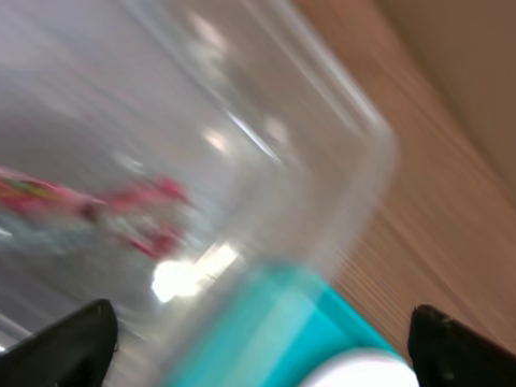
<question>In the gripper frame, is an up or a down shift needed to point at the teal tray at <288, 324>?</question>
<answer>down</answer>
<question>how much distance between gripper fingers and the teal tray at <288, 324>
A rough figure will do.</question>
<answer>approximately 19 centimetres</answer>
